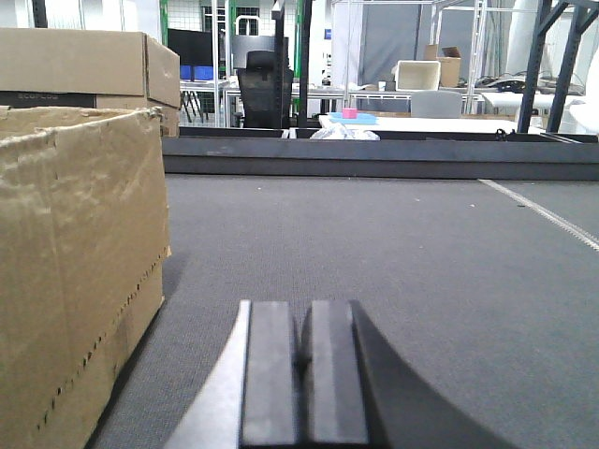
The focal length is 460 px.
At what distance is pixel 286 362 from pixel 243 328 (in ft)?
0.050

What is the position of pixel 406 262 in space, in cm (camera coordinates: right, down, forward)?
(13.3, 6.5, 58.5)

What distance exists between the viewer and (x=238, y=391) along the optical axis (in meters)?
0.082

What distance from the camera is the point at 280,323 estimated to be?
10.0 centimetres

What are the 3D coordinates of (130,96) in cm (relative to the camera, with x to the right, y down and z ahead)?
(-47.6, -32.0, 130.2)

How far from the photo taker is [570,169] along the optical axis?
111.0cm

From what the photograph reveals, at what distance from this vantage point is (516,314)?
46.6 centimetres

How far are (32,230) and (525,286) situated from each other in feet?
1.630

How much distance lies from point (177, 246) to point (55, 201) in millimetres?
439

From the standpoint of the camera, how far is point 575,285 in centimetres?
53.1

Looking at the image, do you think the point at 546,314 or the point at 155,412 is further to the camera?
the point at 546,314

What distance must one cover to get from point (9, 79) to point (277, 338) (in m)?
1.377

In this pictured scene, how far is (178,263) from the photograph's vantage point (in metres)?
0.574

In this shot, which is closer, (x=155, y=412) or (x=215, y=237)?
(x=155, y=412)

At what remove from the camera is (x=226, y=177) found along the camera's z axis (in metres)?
1.075

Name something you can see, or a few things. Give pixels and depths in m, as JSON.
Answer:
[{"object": "dark grey mat", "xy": [420, 282], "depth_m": 0.533}]

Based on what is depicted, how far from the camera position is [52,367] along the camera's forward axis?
233 mm

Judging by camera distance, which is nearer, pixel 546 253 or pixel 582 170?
pixel 546 253
